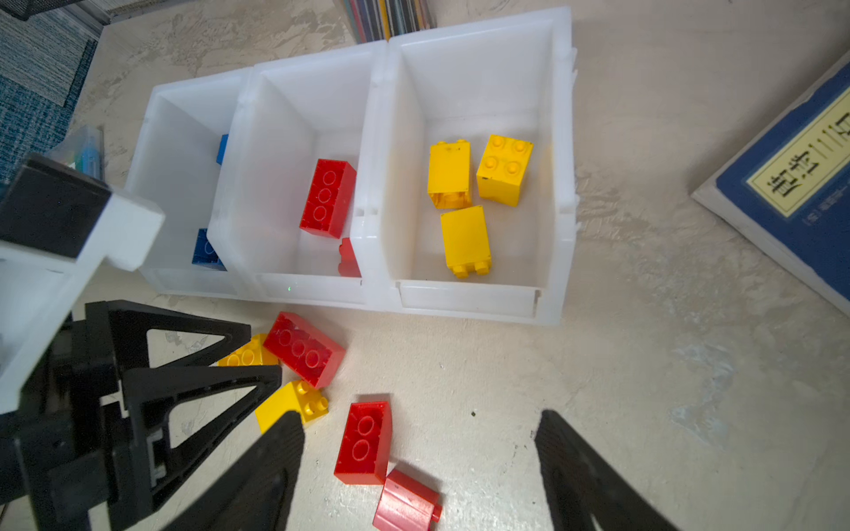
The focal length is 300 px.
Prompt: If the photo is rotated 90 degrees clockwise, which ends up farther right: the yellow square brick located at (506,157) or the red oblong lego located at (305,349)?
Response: the yellow square brick

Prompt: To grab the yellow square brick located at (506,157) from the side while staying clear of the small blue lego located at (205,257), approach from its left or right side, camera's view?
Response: right

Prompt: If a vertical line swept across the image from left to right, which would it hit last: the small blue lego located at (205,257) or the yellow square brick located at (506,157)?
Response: the yellow square brick

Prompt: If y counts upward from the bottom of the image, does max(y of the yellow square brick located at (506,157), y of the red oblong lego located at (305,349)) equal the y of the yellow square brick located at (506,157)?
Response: yes

